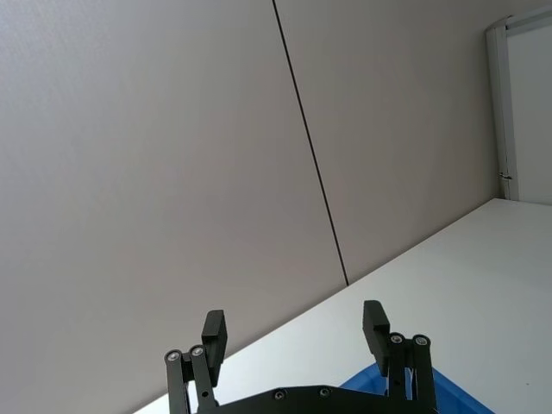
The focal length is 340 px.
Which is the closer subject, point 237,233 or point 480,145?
point 237,233

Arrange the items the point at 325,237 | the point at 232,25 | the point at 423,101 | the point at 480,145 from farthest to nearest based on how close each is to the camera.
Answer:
the point at 480,145
the point at 423,101
the point at 325,237
the point at 232,25

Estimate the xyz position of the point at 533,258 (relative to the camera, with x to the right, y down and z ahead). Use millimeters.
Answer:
(405, 89, 532)

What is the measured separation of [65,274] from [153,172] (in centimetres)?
16.2

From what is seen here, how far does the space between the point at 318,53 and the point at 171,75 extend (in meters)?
0.227

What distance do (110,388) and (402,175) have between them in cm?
57.6

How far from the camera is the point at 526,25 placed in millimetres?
590

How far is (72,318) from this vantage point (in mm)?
421

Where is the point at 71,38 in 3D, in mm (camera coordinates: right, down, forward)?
(-234, -185, 381)

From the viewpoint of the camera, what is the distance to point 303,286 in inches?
22.54

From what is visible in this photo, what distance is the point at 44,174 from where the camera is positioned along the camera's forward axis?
387mm

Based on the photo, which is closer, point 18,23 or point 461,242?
point 18,23

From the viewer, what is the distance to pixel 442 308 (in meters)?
0.487

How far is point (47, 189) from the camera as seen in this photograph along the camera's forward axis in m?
0.391

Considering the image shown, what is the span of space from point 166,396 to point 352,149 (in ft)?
1.538

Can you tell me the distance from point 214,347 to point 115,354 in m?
0.373

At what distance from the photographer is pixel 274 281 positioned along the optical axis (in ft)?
1.794

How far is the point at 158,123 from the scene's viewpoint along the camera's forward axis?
435 millimetres

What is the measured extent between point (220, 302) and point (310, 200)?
0.211 meters

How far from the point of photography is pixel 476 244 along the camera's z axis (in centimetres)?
61.5

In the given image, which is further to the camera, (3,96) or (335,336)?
(335,336)

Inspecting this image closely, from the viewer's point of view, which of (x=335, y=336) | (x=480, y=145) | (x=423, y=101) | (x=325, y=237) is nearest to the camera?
(x=335, y=336)

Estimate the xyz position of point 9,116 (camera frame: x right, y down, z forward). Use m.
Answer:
(-0.291, -0.094, 0.366)
